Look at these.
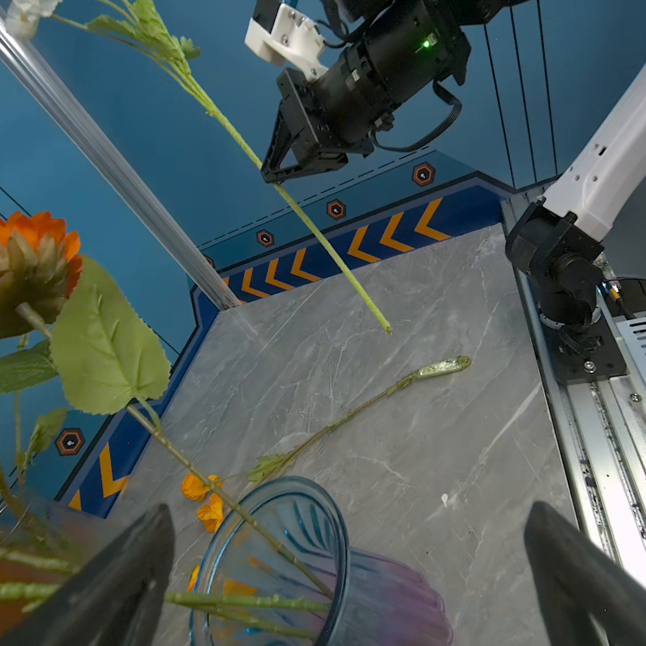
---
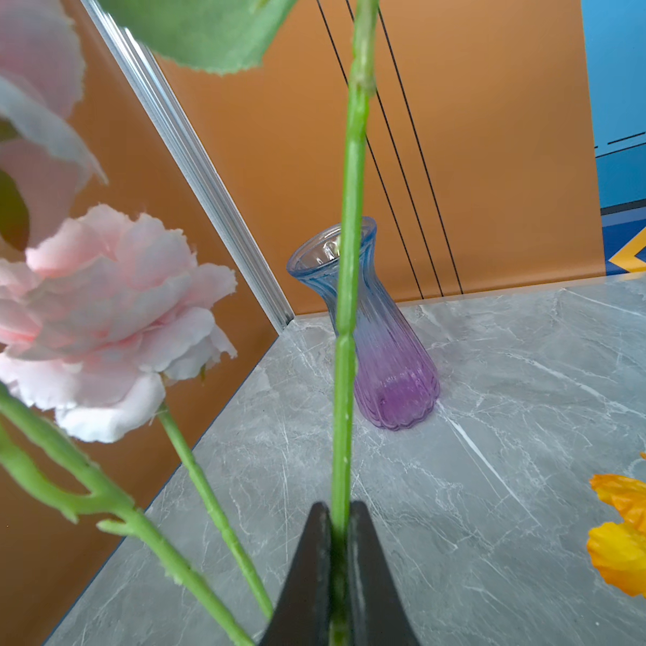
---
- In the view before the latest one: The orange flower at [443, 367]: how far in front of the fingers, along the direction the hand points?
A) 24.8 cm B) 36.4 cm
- B
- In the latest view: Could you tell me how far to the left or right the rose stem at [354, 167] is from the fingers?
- 0.5 cm to the right
